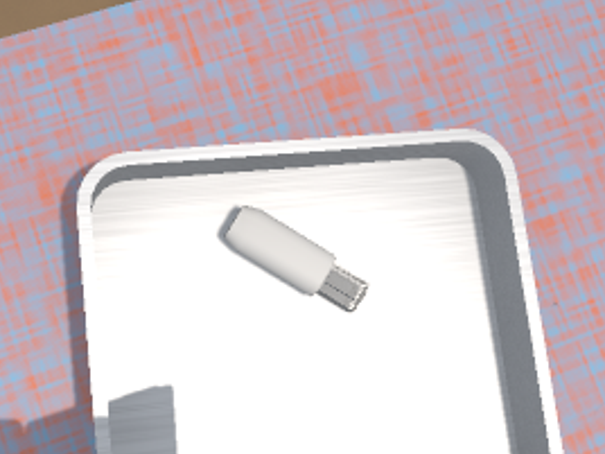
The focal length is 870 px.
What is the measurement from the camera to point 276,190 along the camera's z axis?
1.056ft

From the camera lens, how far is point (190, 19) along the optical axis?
12.95 inches

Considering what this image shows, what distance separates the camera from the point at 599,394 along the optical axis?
13.42 inches

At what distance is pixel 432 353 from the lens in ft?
1.067
